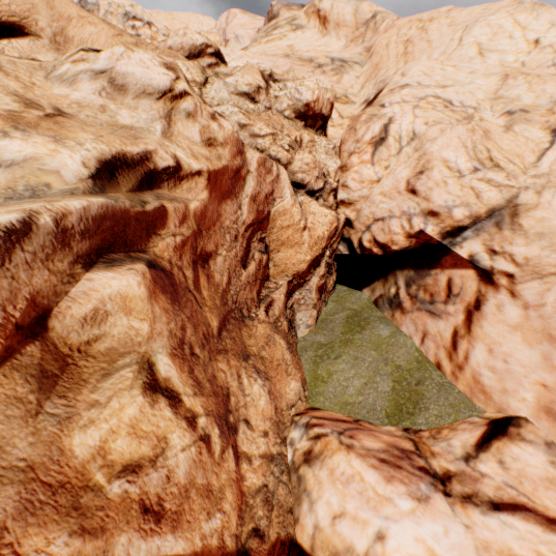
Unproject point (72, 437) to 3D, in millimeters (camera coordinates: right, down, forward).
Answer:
(-2248, 1744, 3824)

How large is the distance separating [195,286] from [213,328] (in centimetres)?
118

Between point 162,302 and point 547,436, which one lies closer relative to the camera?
point 162,302

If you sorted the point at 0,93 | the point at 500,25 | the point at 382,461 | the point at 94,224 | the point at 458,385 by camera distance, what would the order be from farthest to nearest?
the point at 500,25
the point at 458,385
the point at 382,461
the point at 0,93
the point at 94,224

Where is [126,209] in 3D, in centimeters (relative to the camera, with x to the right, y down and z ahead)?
(-239, -110, 530)

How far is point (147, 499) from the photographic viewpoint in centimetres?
429

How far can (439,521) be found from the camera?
299 inches

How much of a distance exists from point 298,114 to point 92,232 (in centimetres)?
1225

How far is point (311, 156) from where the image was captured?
1323 cm

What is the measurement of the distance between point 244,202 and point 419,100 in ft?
33.0

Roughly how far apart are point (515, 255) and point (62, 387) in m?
11.6

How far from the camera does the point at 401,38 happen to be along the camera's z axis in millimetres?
20500

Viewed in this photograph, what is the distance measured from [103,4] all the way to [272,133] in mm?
45820

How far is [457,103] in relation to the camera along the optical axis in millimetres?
13370

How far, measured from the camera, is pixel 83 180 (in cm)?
513

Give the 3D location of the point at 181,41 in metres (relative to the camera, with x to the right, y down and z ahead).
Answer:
(-5.08, -12.54, 17.14)

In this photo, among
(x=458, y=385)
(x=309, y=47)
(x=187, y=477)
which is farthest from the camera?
(x=309, y=47)

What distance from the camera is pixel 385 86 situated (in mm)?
17074

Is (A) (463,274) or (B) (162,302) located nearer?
(B) (162,302)

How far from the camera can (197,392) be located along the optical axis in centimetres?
595

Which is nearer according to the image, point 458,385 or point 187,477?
point 187,477

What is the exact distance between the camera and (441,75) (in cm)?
1525

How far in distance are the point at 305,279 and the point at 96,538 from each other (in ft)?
36.8
